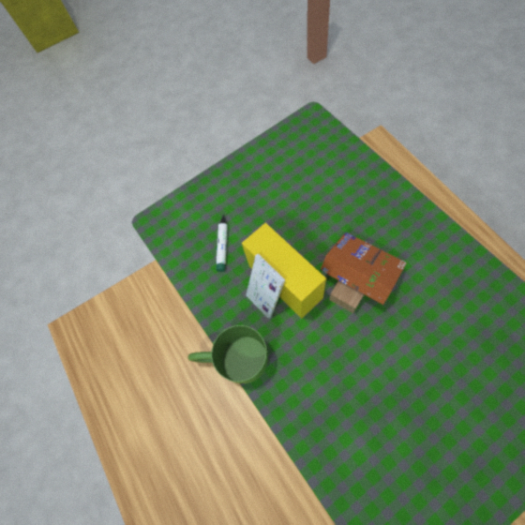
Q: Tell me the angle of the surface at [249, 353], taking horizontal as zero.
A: 0 deg
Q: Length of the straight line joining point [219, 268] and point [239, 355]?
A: 14.3 cm
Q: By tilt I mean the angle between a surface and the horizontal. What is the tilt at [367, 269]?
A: 29 deg
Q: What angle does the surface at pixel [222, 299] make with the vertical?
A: 90 deg
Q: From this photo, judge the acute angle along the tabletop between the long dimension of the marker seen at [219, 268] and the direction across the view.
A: 90 deg
